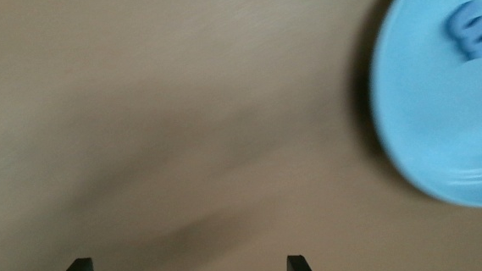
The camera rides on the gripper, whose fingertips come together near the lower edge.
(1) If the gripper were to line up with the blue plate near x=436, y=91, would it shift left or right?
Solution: right
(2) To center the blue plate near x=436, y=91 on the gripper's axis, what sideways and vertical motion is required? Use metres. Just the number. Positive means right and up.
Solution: (0.175, 0.088)
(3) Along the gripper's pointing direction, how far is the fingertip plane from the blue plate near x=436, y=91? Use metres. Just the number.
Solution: 0.082
